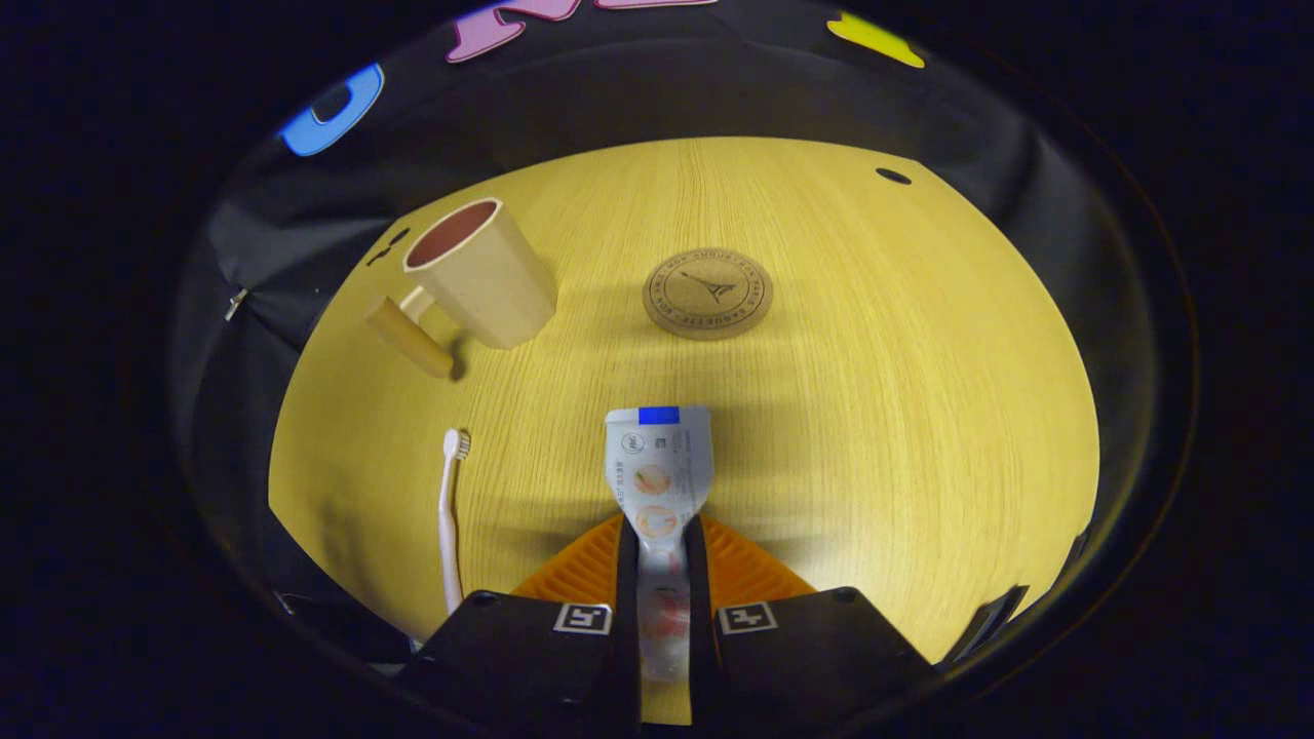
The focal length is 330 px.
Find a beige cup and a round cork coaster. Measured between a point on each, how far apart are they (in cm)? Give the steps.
Beige cup: at (472, 263), depth: about 15.7 cm
Round cork coaster: at (709, 290), depth: about 20.8 cm
Difference across the image: about 14.1 cm
Depth difference = 20.8 - 15.7 = 5.1 cm
Straight-line distance = sqrt(difference across the image^2 + depth difference^2) = sqrt(14.1^2 + 5.1^2) = 15.0 cm
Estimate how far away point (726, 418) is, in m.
0.164
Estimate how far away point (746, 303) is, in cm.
19.7
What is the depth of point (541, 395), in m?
0.194
